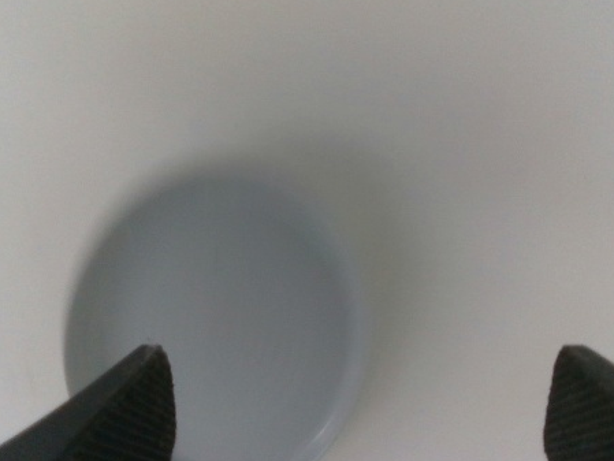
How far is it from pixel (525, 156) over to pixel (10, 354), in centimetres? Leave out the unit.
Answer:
37.2
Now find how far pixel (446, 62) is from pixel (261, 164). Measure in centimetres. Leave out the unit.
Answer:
13.8
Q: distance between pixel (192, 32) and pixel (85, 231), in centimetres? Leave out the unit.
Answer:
16.1
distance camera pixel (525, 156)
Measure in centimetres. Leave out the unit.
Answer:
37.4
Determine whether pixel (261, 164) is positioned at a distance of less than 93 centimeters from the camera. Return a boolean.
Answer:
True
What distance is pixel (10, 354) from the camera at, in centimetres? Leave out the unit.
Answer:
44.3
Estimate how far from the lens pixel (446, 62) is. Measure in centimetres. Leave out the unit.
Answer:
39.8
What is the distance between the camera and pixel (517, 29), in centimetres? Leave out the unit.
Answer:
39.0
